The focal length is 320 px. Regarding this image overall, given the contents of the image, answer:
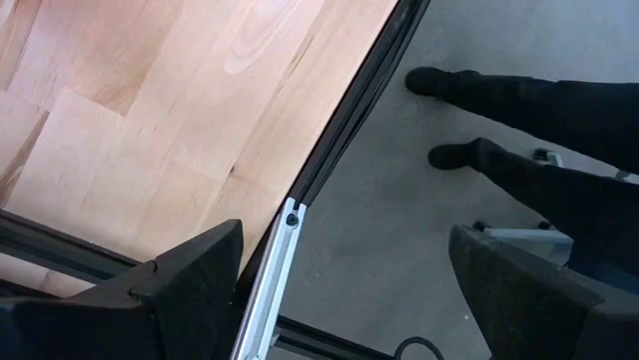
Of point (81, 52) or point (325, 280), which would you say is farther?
point (325, 280)

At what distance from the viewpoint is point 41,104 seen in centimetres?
23.3

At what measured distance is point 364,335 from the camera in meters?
1.392

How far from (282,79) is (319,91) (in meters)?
0.033

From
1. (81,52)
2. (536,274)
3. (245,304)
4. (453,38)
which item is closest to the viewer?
(536,274)

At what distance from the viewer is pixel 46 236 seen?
0.799 feet

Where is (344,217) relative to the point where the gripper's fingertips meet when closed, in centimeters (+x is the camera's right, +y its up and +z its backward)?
(7.8, -11.3, -112.0)

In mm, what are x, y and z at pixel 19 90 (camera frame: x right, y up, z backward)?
(-215, 65, -228)

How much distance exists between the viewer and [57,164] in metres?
0.244

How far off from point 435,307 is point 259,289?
4.625 ft

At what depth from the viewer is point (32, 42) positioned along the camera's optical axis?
22.3cm

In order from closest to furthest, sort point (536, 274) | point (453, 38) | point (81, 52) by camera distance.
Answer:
point (536, 274), point (81, 52), point (453, 38)

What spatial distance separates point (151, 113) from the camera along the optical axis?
0.821 ft

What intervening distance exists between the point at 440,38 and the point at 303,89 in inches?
42.37

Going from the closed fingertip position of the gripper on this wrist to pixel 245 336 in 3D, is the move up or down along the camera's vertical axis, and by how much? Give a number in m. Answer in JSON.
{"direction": "down", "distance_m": 0.088}

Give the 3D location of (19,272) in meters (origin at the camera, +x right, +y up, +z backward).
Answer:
(-0.240, -0.071, -0.254)

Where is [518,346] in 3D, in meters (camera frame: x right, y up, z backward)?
(0.047, -0.039, -0.077)

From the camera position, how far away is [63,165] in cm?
24.5

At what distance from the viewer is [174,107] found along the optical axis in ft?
0.830

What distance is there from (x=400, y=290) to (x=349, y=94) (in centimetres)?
126.1

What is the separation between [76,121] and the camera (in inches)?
9.45

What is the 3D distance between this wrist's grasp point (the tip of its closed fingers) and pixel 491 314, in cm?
4.6

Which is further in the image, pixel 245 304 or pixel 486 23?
pixel 486 23

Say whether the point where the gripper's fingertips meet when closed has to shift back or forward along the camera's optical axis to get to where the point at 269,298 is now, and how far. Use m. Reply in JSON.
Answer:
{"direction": "forward", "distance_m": 0.133}

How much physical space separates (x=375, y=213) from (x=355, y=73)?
101.8 centimetres

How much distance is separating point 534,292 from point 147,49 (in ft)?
0.899

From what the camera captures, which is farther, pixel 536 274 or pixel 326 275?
pixel 326 275
